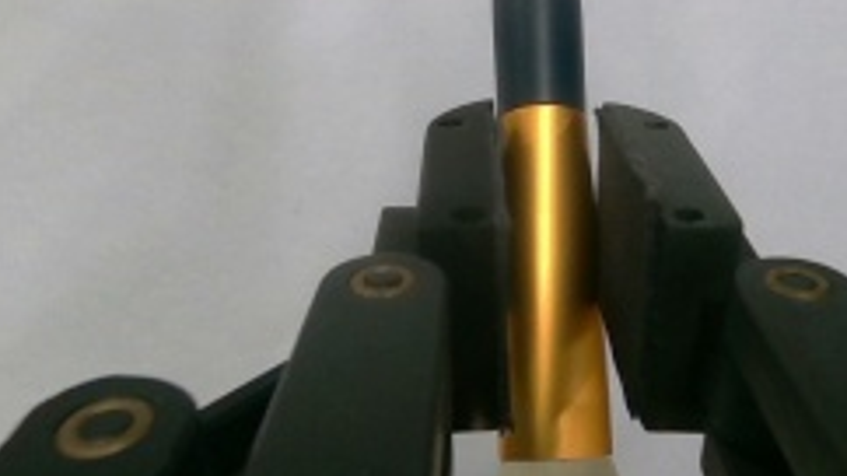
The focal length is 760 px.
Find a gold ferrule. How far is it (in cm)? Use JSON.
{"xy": [558, 355], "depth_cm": 9.8}
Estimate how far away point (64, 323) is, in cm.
17.0
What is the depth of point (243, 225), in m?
0.178
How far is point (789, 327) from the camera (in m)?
0.073
